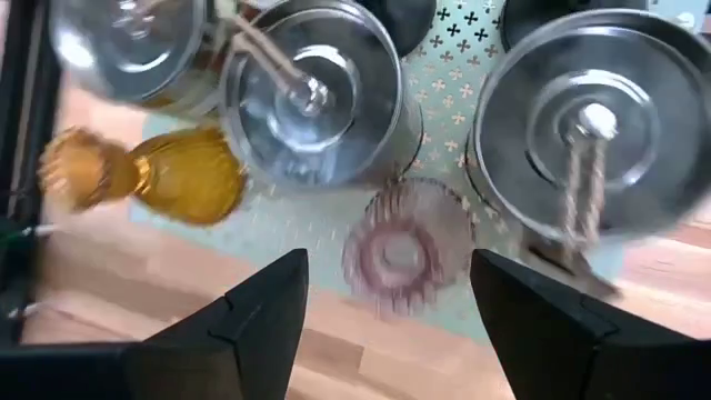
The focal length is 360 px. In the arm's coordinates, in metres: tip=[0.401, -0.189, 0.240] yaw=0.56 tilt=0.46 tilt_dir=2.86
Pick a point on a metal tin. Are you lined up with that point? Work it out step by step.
Metal tin: at (349, 146)
Going straight down, the gripper lands at: (424, 240)
Offset right in the picture ≈ -0.024 m
Offset up in the picture ≈ 0.039 m
Picture right, in the arm's axes = (cos(yaw), sin(yaw)) = (cos(0.56), sin(0.56)) = (0.847, 0.531)
Picture up, in the arm's axes = (-sin(yaw), cos(yaw)) = (-0.531, 0.847)
Move = offset right * picture right + offset up * picture up = -0.024 * (0.847, 0.531) + 0.039 * (-0.531, 0.847) = (-0.041, 0.020) m
Target = tip + move = (0.401, -0.189) + (-0.041, 0.020) = (0.360, -0.169) m
Distance to move = sqrt((-0.041)^2 + 0.020^2) = 0.046 m
Lined up (within 0.02 m)? 0.046 >= 0.02, so no
